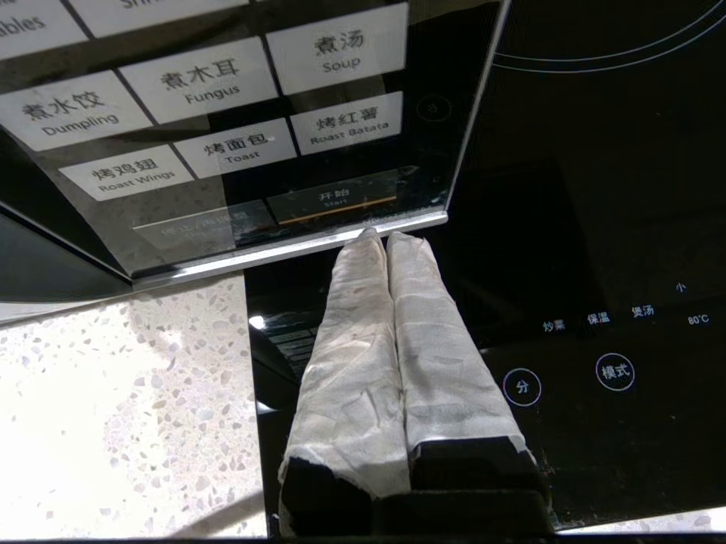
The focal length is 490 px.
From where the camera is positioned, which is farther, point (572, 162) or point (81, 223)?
point (572, 162)

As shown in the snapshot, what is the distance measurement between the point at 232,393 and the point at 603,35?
0.686 ft

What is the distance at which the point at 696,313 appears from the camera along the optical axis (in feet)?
0.56

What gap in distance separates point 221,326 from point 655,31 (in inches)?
8.42

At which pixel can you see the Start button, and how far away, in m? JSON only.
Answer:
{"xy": [336, 201], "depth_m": 0.134}

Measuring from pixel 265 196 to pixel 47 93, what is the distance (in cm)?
5.5

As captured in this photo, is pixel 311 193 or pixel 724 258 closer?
pixel 311 193

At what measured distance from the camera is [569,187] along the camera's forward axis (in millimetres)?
188

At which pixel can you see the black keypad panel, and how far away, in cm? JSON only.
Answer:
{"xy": [207, 114], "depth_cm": 8.7}

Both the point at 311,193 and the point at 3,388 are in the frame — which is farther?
the point at 3,388

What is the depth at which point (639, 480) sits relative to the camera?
154mm

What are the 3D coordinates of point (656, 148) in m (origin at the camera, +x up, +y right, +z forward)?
(0.047, 0.112, 0.193)

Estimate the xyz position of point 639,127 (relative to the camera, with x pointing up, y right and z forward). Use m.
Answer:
(0.056, 0.107, 0.196)

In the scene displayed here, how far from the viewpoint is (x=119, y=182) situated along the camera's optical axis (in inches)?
3.92

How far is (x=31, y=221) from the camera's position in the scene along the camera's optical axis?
0.340 feet

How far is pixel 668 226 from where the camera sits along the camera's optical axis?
182 mm

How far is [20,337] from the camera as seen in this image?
0.18m

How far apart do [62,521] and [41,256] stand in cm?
10.9

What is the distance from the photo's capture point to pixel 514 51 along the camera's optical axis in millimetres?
207
